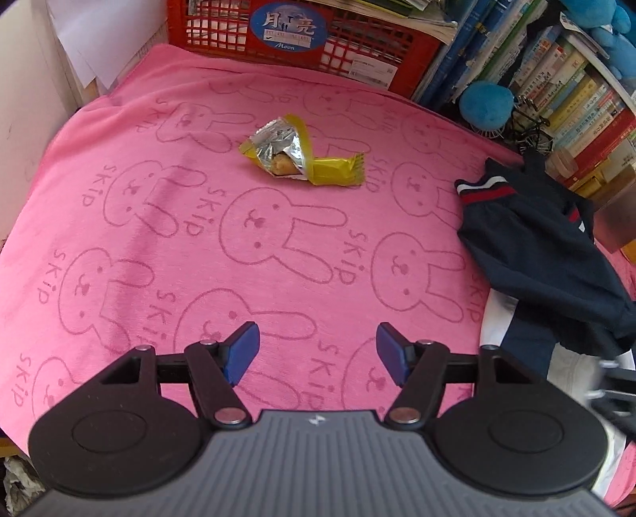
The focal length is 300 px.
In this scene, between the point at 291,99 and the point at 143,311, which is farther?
the point at 291,99

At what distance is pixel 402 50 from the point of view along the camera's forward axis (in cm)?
28.3

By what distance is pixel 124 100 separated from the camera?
24.7 cm

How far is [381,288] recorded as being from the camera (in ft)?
0.797

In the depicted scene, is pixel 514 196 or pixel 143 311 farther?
pixel 514 196

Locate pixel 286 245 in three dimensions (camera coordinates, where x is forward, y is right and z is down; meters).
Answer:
(0.234, -0.030, -0.013)

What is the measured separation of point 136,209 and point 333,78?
275 millimetres

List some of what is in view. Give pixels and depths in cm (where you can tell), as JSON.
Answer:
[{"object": "books", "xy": [576, 92]}, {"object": "snack wrapper", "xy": [294, 153], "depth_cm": 23.5}, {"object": "pink towel", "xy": [199, 223], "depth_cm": 22.0}, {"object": "navy garment", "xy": [533, 247], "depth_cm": 27.3}]

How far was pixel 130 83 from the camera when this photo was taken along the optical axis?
255mm

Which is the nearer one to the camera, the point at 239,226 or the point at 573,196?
the point at 239,226

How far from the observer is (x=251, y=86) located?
295mm

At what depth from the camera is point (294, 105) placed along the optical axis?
299 millimetres

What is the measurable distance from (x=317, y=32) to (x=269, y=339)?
343 millimetres

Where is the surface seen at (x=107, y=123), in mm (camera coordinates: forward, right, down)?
(230, -232, -149)

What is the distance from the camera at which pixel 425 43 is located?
0.867 feet

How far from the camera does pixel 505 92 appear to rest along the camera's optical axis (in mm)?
295

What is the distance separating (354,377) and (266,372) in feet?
0.207

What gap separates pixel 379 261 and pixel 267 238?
0.316 feet
